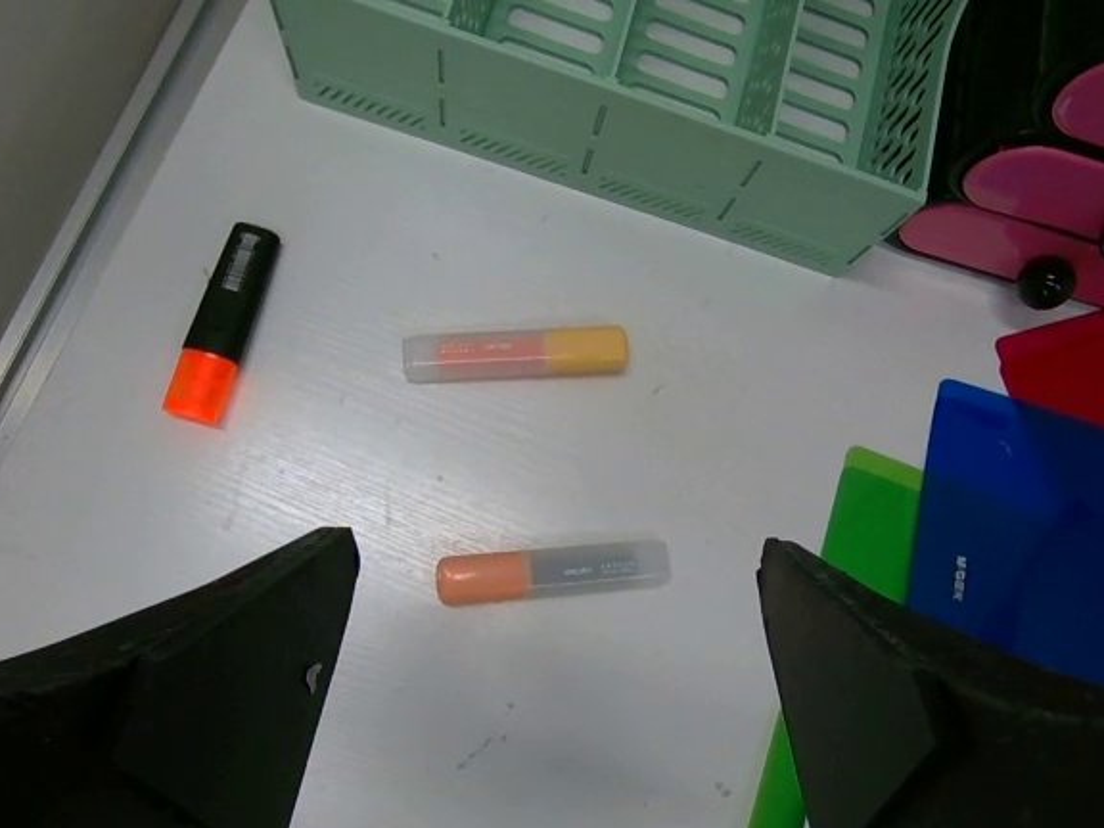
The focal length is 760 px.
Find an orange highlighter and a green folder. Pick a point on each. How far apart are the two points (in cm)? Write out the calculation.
Orange highlighter: pixel (589, 349), depth ≈ 39.8 cm
Green folder: pixel (871, 535), depth ≈ 42.1 cm
Gap in the image plane ≈ 18.7 cm
Depth gap = 42.1 − 39.8 = 2.3 cm
Distance = √(gap in the image plane² + depth gap²) = √(18.7² + 2.3²) = 18.8 cm
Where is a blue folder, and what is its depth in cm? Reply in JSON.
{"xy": [1057, 518], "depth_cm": 43.9}
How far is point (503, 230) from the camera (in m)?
0.418
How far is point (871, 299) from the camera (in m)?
0.449
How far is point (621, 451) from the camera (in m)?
0.407
